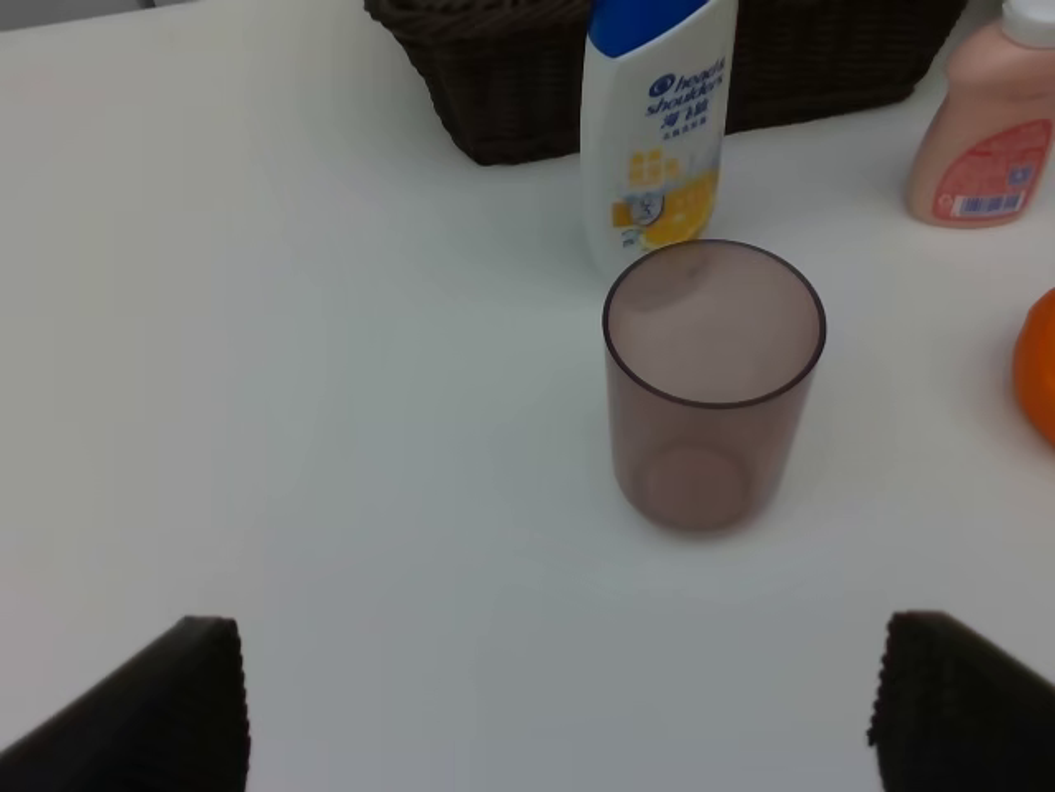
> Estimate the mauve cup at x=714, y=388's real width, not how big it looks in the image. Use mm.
Probably around 65 millimeters.
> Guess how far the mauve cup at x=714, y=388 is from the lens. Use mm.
The depth is 368 millimeters.
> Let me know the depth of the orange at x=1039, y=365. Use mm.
The orange at x=1039, y=365 sits about 387 millimeters away.
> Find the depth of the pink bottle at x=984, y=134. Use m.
0.433 meters or so.
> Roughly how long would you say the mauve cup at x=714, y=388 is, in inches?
Somewhere around 4.3 inches.
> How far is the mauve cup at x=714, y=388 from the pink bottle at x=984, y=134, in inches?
I get 7.1 inches.
